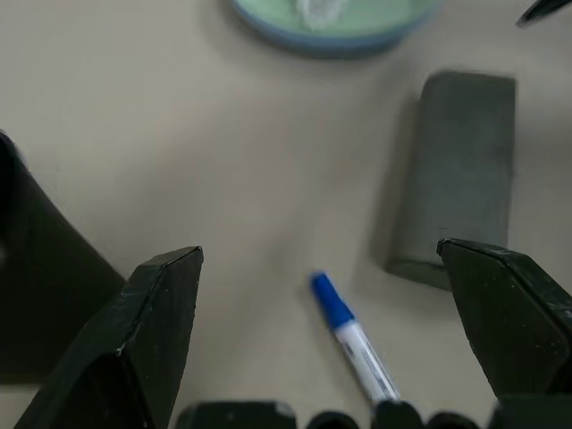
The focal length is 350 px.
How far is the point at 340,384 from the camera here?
0.17 meters

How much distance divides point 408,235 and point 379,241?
0.02 m

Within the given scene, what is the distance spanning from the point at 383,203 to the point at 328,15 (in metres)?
0.17

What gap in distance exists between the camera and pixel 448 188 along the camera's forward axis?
0.19m

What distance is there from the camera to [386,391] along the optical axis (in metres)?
0.16

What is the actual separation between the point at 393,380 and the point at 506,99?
0.18m

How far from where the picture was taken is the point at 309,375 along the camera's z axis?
0.17 meters

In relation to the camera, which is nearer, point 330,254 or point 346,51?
point 330,254

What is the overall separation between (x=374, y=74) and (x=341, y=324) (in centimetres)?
17.9

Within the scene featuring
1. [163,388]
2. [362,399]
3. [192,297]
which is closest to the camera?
[163,388]

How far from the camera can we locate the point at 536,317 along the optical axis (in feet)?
0.21

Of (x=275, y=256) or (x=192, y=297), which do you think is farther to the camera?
(x=275, y=256)

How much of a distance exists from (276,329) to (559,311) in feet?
0.44

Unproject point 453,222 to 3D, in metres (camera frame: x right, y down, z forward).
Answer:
(0.086, 0.003, 0.181)

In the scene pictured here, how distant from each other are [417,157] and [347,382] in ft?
0.45

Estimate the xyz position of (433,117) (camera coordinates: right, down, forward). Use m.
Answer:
(0.094, -0.064, 0.225)

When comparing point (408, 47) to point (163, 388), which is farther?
point (408, 47)

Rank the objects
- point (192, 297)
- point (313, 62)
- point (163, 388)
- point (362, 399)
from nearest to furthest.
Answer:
point (163, 388), point (192, 297), point (362, 399), point (313, 62)

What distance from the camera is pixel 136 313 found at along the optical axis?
6.3 cm

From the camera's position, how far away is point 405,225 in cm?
19.2

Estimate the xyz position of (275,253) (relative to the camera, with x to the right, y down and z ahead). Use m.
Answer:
(-0.006, 0.020, 0.194)

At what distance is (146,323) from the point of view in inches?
2.47

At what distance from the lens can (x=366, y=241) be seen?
19.7cm
